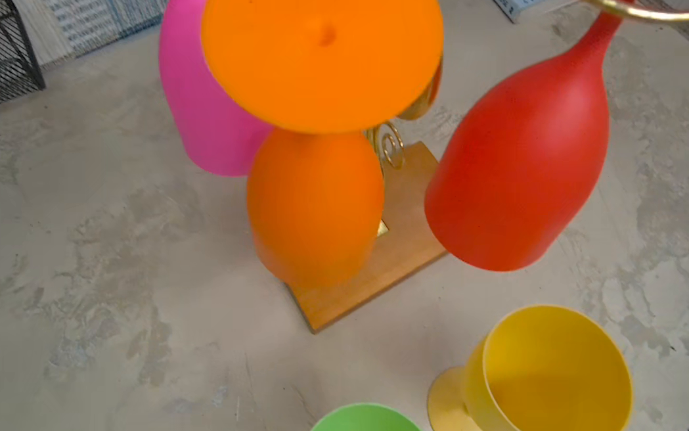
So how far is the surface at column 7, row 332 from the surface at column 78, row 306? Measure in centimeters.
7.0
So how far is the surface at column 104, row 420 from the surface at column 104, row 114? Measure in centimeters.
34.6
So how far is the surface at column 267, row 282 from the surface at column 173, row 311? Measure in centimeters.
9.8
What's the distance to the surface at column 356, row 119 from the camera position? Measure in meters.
0.130
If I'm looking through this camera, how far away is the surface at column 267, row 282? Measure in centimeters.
45.1
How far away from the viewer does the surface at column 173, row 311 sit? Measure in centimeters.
43.0
